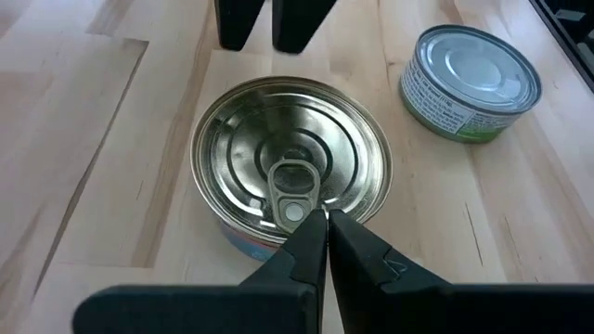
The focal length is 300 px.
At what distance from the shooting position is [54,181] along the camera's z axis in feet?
0.473

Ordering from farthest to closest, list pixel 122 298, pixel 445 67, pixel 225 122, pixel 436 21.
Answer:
pixel 436 21, pixel 445 67, pixel 225 122, pixel 122 298

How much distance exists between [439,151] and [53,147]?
8.52 inches

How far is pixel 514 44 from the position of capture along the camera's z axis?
26.0 centimetres

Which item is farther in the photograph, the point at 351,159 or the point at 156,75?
the point at 156,75

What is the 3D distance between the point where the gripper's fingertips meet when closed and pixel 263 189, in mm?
29

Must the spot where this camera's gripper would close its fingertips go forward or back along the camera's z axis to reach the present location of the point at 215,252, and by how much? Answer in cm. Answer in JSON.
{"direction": "forward", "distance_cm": 2.8}

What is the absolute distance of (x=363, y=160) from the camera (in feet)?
0.439

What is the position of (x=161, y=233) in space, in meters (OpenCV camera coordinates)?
(-0.064, 0.029, 0.139)

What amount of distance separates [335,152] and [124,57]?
15.3 centimetres

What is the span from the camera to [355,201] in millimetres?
121

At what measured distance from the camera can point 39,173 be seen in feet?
0.477

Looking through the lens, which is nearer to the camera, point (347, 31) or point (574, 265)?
point (574, 265)

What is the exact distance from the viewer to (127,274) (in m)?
0.128

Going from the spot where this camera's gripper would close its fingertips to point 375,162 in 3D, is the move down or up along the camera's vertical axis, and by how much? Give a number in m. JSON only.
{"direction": "up", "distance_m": 0.022}

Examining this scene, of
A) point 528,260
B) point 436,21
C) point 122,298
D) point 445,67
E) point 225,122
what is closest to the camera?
point 122,298

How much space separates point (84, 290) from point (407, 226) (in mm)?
151

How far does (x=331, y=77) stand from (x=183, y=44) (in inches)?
4.08

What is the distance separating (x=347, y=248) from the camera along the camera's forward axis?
0.076 metres

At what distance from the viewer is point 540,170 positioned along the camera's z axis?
190mm

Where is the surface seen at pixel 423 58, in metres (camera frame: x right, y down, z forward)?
(0.076, -0.068, 0.184)

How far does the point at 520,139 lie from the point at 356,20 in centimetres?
15.1

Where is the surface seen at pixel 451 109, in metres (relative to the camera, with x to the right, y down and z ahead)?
(0.092, -0.037, 0.181)

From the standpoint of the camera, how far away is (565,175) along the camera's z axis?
0.190 meters

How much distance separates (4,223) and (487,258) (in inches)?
9.08

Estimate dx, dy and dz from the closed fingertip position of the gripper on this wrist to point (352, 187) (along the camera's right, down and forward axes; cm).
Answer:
(1.2, -1.2, 1.6)

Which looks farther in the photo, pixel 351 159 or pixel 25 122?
pixel 25 122
